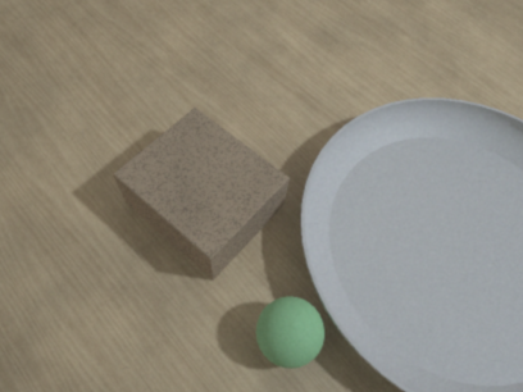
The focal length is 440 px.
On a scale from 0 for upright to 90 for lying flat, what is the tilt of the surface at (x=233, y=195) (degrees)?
90°

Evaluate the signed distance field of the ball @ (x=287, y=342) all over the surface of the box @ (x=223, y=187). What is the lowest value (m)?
0.04 m

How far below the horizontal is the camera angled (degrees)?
62°

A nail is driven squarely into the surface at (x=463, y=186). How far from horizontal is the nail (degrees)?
90°

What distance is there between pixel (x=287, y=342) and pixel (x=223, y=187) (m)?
0.11 m

